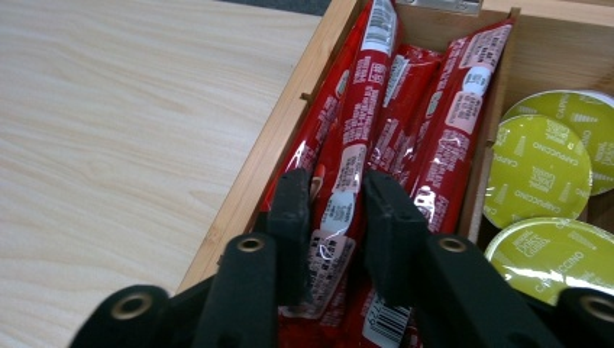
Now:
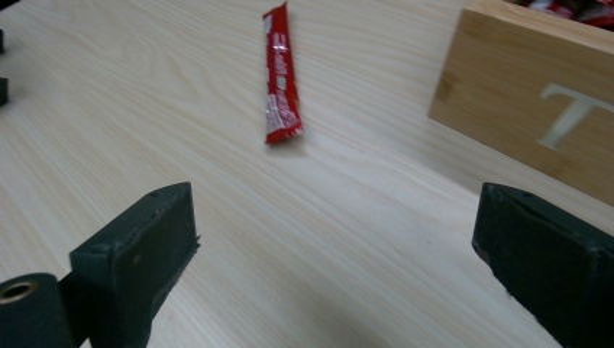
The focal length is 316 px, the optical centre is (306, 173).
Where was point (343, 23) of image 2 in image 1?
[83, 256]
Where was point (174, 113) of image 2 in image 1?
out of view
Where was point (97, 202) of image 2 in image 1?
out of view
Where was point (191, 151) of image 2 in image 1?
out of view
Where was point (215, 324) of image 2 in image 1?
out of view
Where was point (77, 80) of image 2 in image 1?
out of view
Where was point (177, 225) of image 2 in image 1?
on the gripper
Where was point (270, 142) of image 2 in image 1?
out of view
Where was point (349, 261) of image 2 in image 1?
out of view
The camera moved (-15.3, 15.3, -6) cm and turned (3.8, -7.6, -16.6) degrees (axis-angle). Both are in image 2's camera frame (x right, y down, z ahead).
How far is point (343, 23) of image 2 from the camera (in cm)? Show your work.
In image 1: (83, 256)
Lens distortion: small
Corrected for the turn = (83, 256) rotated by (-3.8, 7.6, 16.6) degrees = (122, 213)
Parallax in x = 122 - 343 = -221 px
Pixels from centre = 122 - 306 = -184 px
Depth = (focal length · move right - pixels from centre · move ahead) / parallax = (316 · (-15.3) - (-184) · (-6)) / (-221) = (-4834.8 - 1104) / (-221) = -5938.8 / (-221) = 26.9 cm
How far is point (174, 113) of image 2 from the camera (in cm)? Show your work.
In image 1: out of view, so can't triangulate
Depth ≈ 23.2 cm
